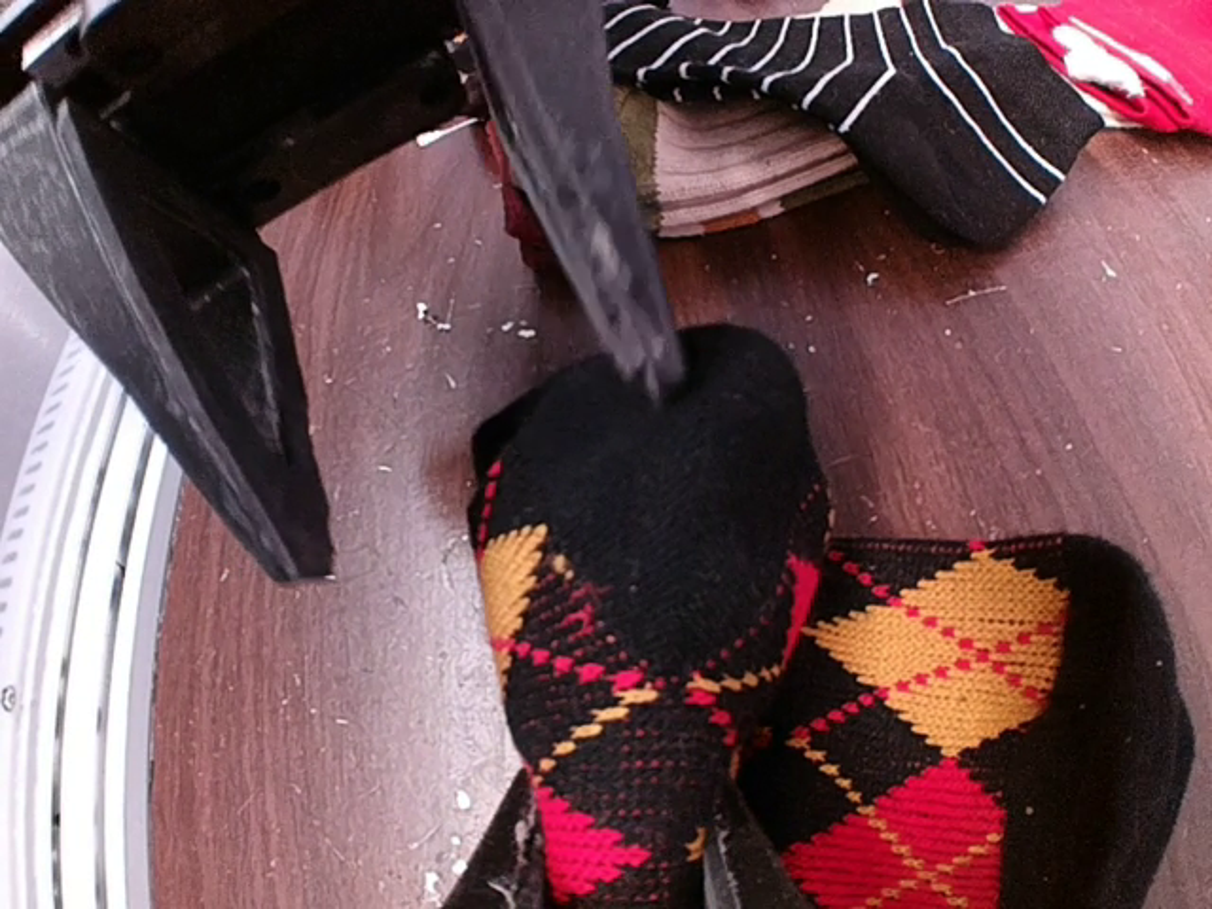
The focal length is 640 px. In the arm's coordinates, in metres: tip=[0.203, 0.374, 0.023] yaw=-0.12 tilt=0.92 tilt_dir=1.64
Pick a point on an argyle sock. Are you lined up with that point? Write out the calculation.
Argyle sock: pixel (650, 538)
Spot straight below the gripper: (625, 796)
Error right in the image ≈ 0.011 m
Error up in the image ≈ 0.033 m
Image right, in the arm's axes = (cos(yaw), sin(yaw)) = (cos(-0.12), sin(-0.12)) = (0.993, -0.120)
Image up, in the arm's axes = (-sin(yaw), cos(yaw)) = (0.120, 0.993)
Move = error right × image right + error up × image up = 0.011 × (0.993, -0.120) + 0.033 × (0.120, 0.993) = (0.015, 0.031) m
Target = tip + move = (0.203, 0.374) + (0.015, 0.031) = (0.218, 0.405) m
Length of the move = √(0.015² + 0.031²) = 0.034 m
Lined up (within 0.02 m)? 0.034 ≥ 0.02, so no
